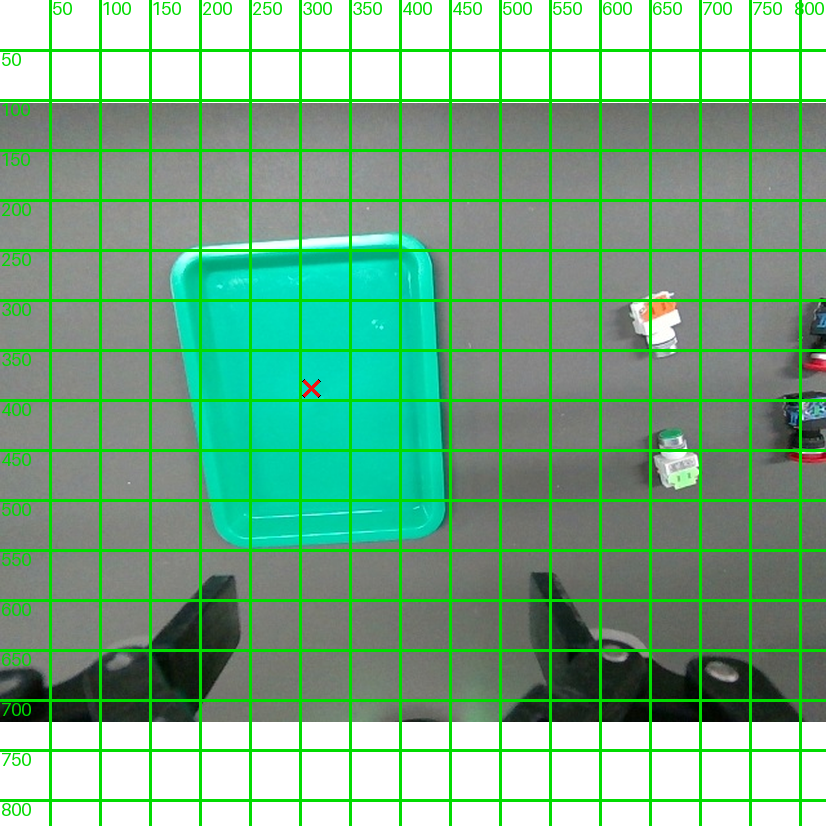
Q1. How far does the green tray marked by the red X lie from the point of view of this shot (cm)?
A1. 55.4 centimetres.

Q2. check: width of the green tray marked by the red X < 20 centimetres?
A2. No.

